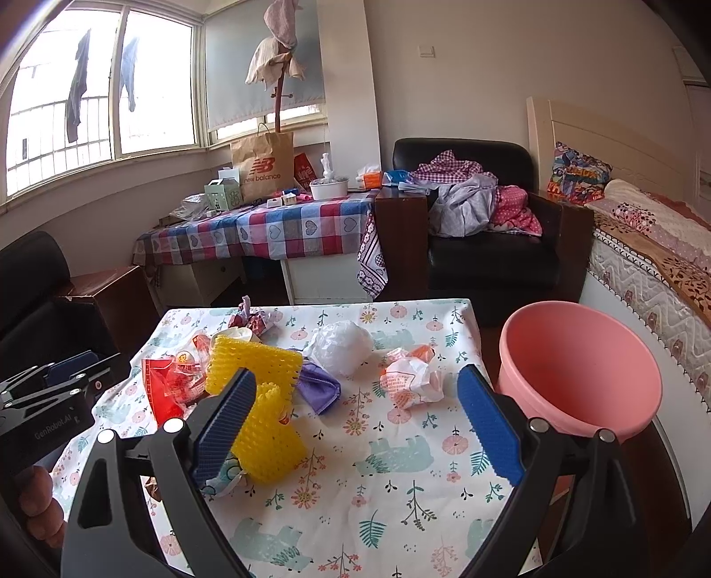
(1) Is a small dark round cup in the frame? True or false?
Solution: False
(2) between the spot at 237,187 and the black armchair seen at 489,249 which is further from camera
Solution: The spot at 237,187
